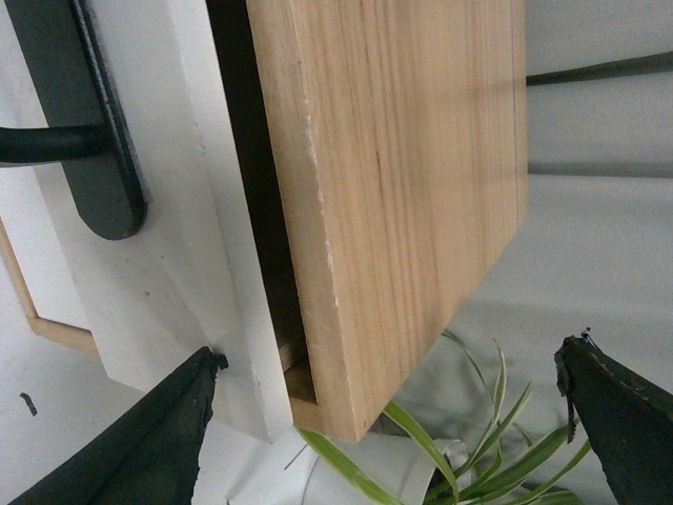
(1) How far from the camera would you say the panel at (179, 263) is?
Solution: about 10.0 centimeters
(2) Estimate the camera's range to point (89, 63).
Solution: about 8.7 centimeters
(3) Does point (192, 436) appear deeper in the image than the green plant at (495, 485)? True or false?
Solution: false
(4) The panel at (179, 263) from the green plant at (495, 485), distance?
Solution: about 44.9 centimeters
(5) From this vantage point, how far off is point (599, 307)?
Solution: about 35.4 centimeters
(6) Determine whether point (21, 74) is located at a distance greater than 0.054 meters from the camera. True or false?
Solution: true
